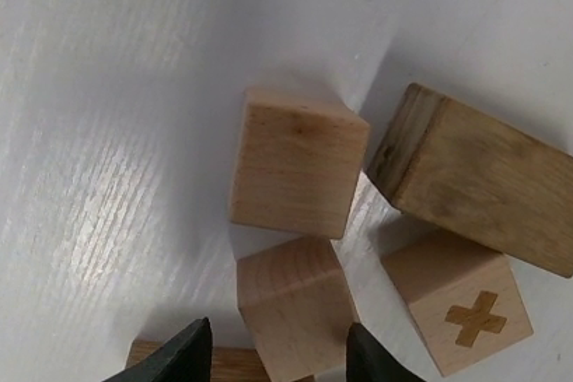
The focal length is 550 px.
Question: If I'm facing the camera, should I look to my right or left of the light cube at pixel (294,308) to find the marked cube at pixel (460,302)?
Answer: Left

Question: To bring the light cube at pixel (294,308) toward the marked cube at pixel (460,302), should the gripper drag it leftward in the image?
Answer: No

